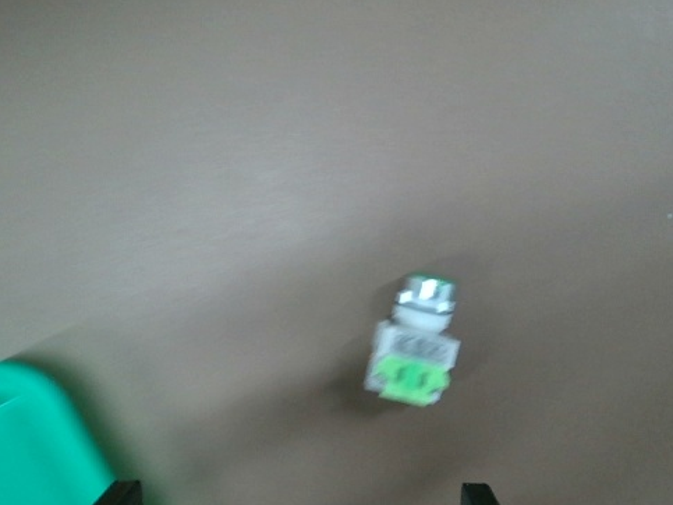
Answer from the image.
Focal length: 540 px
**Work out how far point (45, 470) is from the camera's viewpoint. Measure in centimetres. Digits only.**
27.9

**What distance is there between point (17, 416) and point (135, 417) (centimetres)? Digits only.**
6.2

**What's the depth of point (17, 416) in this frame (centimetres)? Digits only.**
27.8

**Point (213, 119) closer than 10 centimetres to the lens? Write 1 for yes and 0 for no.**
0

